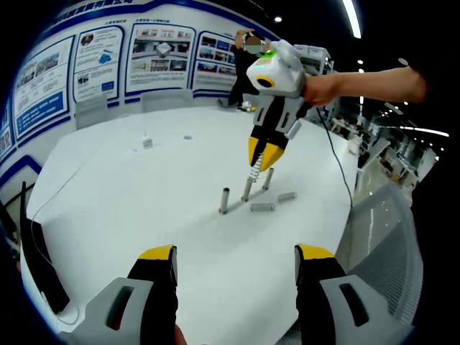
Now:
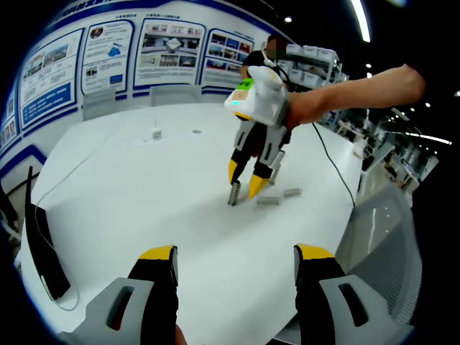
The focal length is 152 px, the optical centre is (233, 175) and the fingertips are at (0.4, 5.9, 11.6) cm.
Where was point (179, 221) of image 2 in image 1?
[175, 232]
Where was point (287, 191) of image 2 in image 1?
[281, 196]
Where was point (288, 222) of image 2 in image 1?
[283, 228]
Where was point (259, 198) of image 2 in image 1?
[252, 205]
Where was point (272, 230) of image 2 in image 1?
[267, 237]
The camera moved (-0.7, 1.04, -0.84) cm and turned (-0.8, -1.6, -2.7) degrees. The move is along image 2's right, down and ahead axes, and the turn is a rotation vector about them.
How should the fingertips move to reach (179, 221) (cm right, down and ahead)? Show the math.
Match in image 1: (175, 232)
Lens distortion: small
With the camera's turn undone = (175, 232) rotated by (0.8, 1.6, 2.7) degrees = (178, 226)
Shift in y = 226 - 221 = 5 px, too small to triangulate
Depth: about 24.4 cm
Right of the camera: about -9.3 cm
Down from the camera: about 7.8 cm
Offset = (right, down, depth) - fingertips = (-9.3, 7.8, 24.4) - (0.4, 5.9, 11.6) = (-9.7, 1.9, 12.8) cm
Between the fingers? no
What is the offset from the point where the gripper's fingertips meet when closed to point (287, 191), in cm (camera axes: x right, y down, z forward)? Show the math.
Match in image 1: (281, 196)
Lens distortion: small
With the camera's turn undone = (281, 196) rotated by (0.8, 1.6, 2.7) degrees = (285, 196)
Shift in y = 196 - 191 = 5 px, too small to triangulate
Depth: about 34.9 cm
Right of the camera: about 13.0 cm
Down from the camera: about 3.8 cm
Offset = (right, down, depth) - fingertips = (13.0, 3.8, 34.9) - (0.4, 5.9, 11.6) = (12.6, -2.1, 23.3) cm
Between the fingers? no
